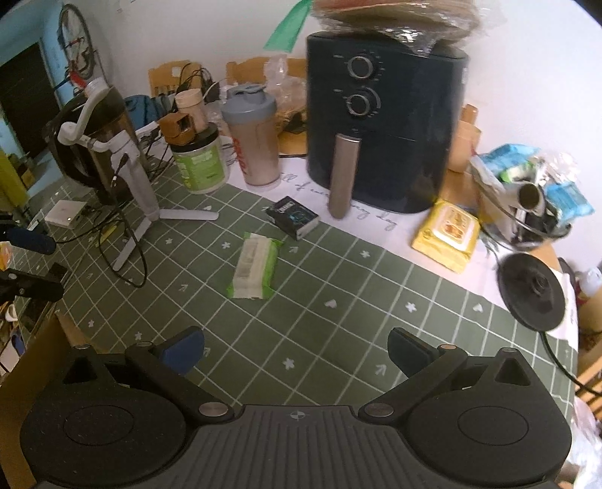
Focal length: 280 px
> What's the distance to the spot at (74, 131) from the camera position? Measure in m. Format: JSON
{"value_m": 0.281}
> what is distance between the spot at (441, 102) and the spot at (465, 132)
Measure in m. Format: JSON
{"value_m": 0.255}
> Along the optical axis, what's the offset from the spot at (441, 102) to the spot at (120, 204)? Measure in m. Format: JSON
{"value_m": 0.243}
